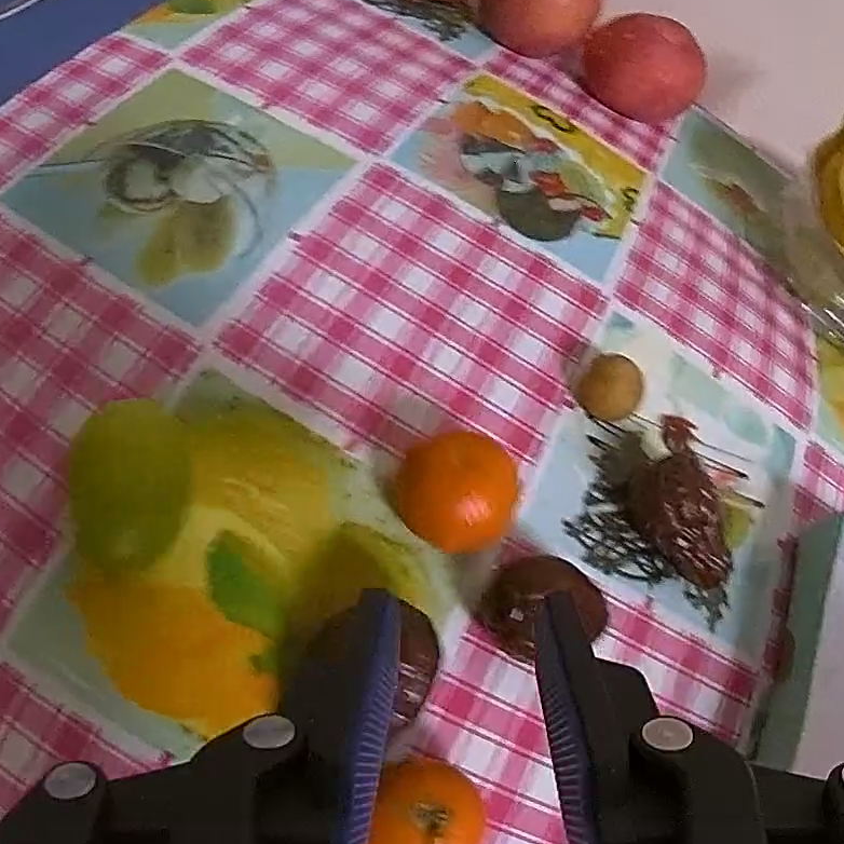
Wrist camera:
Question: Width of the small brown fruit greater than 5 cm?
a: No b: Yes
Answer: a

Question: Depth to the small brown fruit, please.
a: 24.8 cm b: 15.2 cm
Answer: a

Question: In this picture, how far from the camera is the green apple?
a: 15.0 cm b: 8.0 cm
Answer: a

